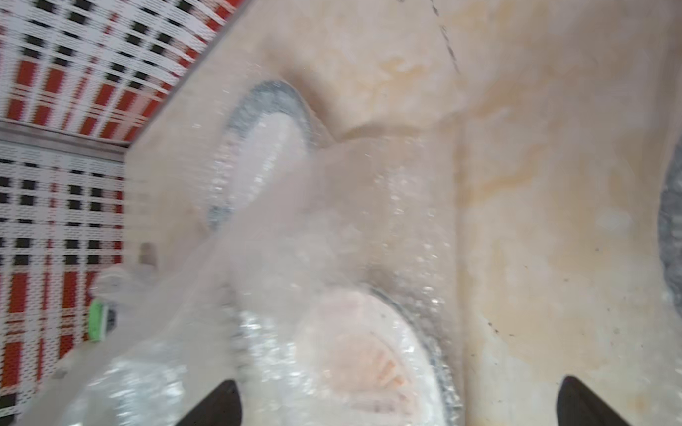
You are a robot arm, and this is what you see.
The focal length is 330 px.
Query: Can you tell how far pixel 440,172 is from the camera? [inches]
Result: 9.3
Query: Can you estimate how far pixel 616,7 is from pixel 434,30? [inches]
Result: 4.6
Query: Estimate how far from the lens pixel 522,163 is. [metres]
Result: 0.194
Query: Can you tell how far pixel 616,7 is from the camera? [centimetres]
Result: 16.7
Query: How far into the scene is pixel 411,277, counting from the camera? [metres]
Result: 0.243
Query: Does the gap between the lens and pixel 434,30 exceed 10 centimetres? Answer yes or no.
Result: Yes
